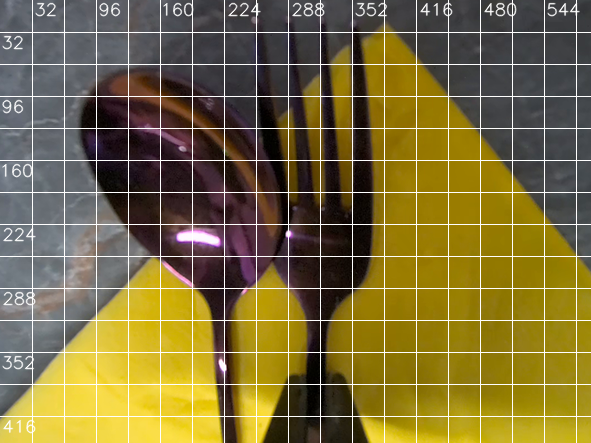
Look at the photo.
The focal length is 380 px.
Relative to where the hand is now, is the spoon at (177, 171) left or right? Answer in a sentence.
In this image, the spoon at (177, 171) sits on the gripper's left.

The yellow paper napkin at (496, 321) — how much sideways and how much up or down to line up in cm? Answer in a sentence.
The sideways and vertical offset from the gripper's axis to the yellow paper napkin at (496, 321) is 4.2 cm right and 2.3 cm up.

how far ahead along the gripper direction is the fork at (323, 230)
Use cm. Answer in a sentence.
In the pointing direction, the distance still to close between the jaws and the fork at (323, 230) is 0.7 cm.

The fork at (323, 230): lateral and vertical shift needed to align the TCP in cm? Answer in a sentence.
The planar move that aligns the end effector with the fork at (323, 230) is 0.3 cm right and 4.2 cm up.

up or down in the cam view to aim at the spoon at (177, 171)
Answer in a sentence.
The gripper, to aim squarely at the spoon at (177, 171), must move in the image up.

